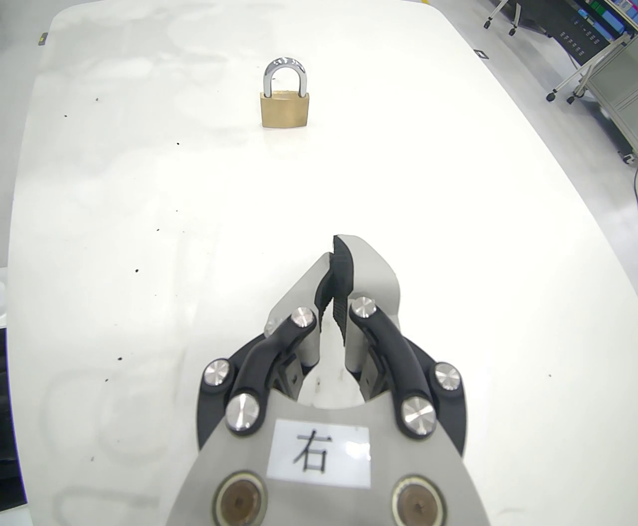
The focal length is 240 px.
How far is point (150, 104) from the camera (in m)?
0.22
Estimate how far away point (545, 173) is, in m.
0.28
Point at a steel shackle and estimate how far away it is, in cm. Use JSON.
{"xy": [280, 63], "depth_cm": 18.8}
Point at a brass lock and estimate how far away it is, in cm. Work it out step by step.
Position in the image: (282, 108)
Opposite edges: (284, 57), (284, 127)
Span in pixels = 127 − 57 = 70 px
Physical span ≈ 5.8 cm
Distance = focal length × physical span / span in pixels = 240 × 5.8 / 70 = 19.9 cm
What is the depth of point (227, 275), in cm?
17.8
